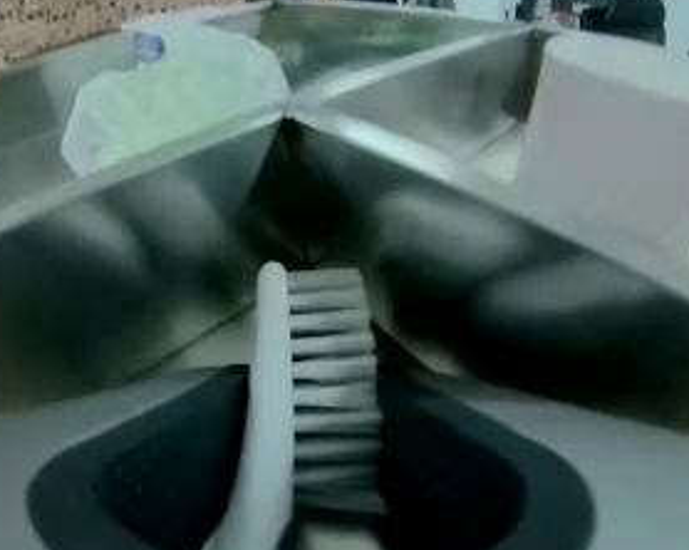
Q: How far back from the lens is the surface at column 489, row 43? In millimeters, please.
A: 183 mm
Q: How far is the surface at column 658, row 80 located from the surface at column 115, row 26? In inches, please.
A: 135.4 in
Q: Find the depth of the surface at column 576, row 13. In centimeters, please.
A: 206.7 cm
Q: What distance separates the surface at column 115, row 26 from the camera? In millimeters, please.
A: 2227 mm
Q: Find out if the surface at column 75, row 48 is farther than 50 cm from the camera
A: no
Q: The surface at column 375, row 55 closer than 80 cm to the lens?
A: yes
